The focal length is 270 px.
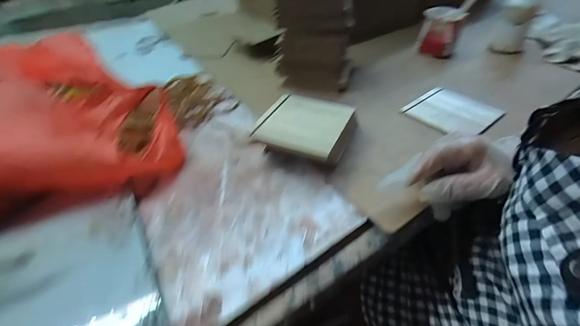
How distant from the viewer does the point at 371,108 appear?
451 millimetres

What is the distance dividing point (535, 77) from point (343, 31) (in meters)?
0.375

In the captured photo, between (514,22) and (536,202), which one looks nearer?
(536,202)

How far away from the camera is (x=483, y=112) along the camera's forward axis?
0.406 metres

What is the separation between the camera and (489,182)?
25.1 cm

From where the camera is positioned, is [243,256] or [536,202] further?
[243,256]

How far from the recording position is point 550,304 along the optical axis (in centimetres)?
16.4

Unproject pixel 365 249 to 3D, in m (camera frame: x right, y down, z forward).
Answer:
(0.078, 0.089, 0.276)

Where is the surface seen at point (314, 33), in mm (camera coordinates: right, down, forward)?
(39, -205, 424)

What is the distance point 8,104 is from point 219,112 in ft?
0.826

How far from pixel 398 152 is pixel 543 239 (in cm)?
18.8

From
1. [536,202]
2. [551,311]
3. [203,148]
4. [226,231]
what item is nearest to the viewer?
[551,311]

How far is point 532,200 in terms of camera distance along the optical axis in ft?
0.646

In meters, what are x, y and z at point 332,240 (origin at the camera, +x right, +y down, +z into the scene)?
(0.043, 0.078, 0.271)

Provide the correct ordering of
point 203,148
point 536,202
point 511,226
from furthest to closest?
point 203,148, point 511,226, point 536,202

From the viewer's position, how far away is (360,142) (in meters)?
0.374

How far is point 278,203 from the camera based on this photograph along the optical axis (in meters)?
0.308

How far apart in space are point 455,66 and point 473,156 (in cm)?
35.8

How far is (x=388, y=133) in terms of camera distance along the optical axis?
1.276 feet

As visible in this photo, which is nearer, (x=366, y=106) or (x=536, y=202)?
(x=536, y=202)

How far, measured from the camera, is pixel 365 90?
1.621ft

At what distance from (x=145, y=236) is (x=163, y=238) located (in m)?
0.018

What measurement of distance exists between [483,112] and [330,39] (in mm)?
259
